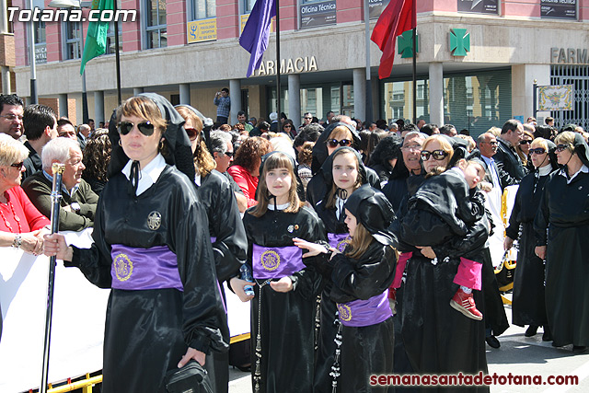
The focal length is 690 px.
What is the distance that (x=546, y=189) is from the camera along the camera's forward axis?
7.01 m

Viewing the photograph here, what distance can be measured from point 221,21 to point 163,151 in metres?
24.4

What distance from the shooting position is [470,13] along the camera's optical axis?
2162 centimetres

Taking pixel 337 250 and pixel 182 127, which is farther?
pixel 337 250

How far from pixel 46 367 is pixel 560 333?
510 centimetres

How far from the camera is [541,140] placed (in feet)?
24.6

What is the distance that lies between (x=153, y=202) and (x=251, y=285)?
1.56 metres

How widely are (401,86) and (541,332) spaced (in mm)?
19437

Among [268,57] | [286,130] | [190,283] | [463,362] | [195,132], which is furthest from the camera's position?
[268,57]

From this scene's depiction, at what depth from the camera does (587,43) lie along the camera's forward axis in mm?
23984

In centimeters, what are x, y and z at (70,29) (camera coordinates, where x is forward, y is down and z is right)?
(3312, -795, -1069)

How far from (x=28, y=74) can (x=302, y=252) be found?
3483 cm

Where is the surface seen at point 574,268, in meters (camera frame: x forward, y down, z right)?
(6.88, 0.71, 2.78)

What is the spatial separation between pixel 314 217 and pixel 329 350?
935mm

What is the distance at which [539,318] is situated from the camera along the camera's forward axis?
7.38m

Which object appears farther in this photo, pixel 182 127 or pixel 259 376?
pixel 259 376

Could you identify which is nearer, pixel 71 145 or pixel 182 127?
pixel 182 127

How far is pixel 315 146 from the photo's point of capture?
6.47m

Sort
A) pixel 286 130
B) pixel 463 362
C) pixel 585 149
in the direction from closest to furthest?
pixel 463 362
pixel 585 149
pixel 286 130

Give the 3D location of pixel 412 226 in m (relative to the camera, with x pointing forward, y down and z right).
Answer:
(4.94, 0.22, 0.84)

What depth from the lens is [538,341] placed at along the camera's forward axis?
732 centimetres

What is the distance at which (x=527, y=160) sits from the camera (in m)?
9.72

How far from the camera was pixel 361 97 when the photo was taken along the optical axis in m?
23.3
